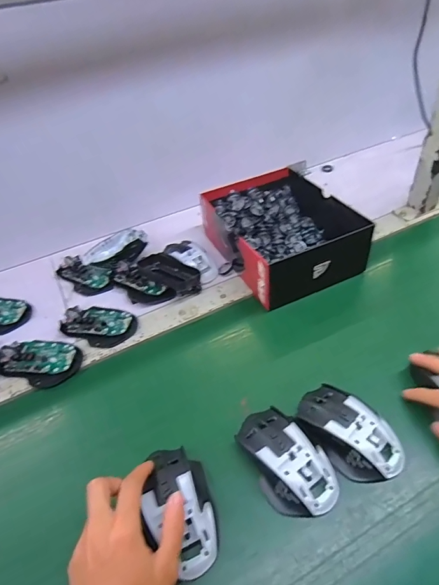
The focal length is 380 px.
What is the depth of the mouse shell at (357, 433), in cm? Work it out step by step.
Opposite edges: (317, 388), (390, 479)
True span ≈ 12.6 cm
Span in pixels = √((390 - 317)² + (479 - 388)²) = 117 px
Distance = focal length × true span / span in pixels = 380 × 12.6 / 117 = 40.9 cm
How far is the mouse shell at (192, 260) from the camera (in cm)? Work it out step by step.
Opposite edges: (171, 243), (214, 279)
True span ≈ 9.5 cm
Span in pixels = √((214 - 171)² + (279 - 243)²) = 56 px
Distance = focal length × true span / span in pixels = 380 × 9.5 / 56 = 64.5 cm
